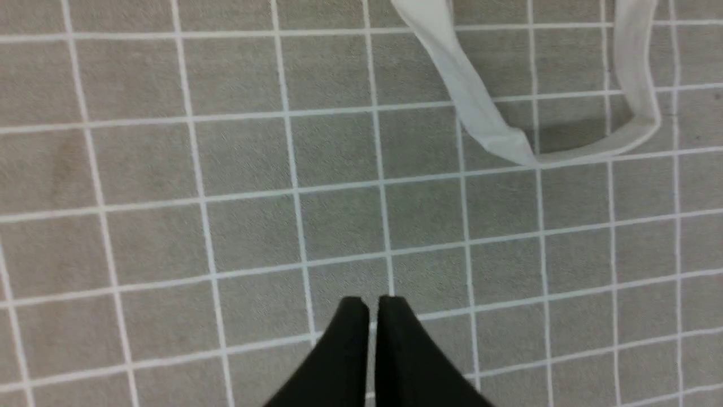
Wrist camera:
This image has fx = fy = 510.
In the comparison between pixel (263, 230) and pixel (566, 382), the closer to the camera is pixel (263, 230).
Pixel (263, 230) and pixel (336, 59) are 9.7 centimetres apart.
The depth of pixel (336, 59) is 26.7 centimetres.
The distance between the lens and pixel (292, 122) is 26.4 centimetres.
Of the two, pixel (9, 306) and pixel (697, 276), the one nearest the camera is pixel (9, 306).
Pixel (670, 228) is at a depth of 32.6 centimetres.
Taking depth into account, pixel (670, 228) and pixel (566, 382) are 11.8 centimetres apart.
